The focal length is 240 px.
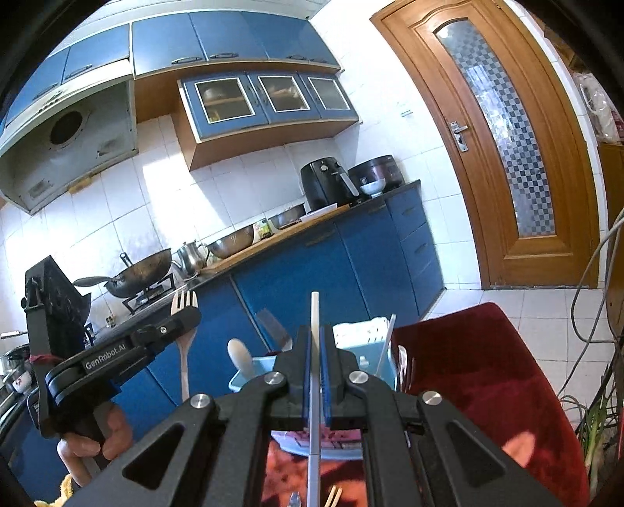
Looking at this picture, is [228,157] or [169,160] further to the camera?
[228,157]

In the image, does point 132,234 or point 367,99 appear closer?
point 132,234

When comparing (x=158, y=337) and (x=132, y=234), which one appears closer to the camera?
(x=158, y=337)

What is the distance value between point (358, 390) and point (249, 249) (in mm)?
708

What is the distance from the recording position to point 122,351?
0.372 ft

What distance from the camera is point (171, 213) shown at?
1.029 m

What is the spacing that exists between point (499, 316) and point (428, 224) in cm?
121.2

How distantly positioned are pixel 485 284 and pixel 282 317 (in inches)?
51.58

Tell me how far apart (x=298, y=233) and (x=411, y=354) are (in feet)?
1.887

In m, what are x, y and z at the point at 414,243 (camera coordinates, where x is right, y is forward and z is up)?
(0.592, 1.298, 0.163)

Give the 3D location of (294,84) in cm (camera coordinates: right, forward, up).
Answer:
(-10.8, 108.9, 110.2)

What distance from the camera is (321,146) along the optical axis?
61.83 inches

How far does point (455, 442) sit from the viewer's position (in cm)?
5.0

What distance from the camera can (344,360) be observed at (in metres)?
0.093

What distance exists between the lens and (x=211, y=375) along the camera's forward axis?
65.5 cm

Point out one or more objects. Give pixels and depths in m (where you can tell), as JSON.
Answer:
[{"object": "metal spatula", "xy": [273, 324], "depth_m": 0.272}, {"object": "air fryer", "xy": [324, 181], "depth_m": 1.171}, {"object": "white spoon", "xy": [240, 357], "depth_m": 0.287}, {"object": "light blue utensil holder", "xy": [250, 374]}, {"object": "dark red cloth", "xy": [468, 371], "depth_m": 0.277}, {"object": "plate", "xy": [324, 449]}]

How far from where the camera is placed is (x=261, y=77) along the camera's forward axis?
96.8cm

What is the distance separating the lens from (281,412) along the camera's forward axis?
0.223 feet
